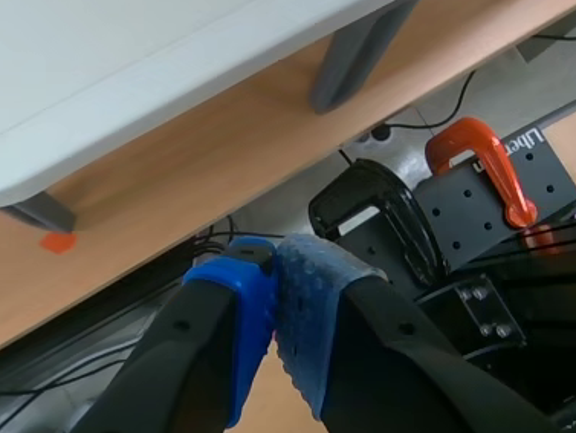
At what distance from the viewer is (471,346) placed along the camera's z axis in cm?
45.5

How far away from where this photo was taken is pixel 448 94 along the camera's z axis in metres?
1.26

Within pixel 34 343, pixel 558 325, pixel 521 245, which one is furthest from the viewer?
pixel 34 343

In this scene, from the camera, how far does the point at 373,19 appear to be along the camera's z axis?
348 millimetres

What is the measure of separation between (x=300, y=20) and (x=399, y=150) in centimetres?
99.9

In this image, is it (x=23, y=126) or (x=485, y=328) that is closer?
(x=23, y=126)

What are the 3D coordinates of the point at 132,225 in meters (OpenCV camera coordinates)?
(-0.125, 0.007, 0.471)

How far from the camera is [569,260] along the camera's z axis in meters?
0.35

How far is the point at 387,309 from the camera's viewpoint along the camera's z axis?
100 mm

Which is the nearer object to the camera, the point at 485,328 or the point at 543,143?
the point at 485,328

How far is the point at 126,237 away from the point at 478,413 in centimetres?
42.3

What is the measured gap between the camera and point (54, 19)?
258 mm

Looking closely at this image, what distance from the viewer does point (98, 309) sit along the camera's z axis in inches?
22.43

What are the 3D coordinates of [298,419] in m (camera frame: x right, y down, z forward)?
(0.008, 0.154, 0.452)

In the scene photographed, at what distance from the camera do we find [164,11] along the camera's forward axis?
0.873 feet

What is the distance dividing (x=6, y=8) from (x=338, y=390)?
23.3cm

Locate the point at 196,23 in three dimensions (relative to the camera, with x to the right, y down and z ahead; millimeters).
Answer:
(-41, -85, 268)

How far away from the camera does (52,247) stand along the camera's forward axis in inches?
18.10

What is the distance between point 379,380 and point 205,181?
404mm

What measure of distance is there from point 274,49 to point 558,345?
0.25m

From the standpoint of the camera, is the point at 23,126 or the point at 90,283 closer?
the point at 23,126

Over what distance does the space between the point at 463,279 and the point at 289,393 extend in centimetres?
15.3

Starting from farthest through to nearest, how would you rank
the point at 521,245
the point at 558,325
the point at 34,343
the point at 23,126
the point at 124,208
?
the point at 34,343 → the point at 124,208 → the point at 521,245 → the point at 558,325 → the point at 23,126
